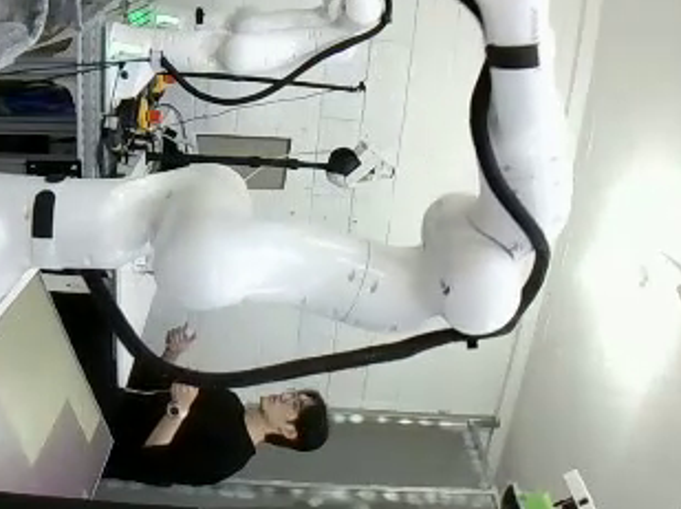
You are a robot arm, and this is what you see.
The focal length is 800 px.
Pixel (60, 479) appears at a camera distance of 1.14m.
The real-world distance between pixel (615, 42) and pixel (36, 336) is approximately 3.12m.
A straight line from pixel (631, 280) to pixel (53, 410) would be 2.67m long.
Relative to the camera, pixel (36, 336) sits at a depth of 1.15m.
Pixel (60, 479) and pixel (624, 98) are 3.02m apart.
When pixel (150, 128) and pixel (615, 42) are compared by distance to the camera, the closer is pixel (150, 128).
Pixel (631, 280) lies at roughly 3.23m from the camera.
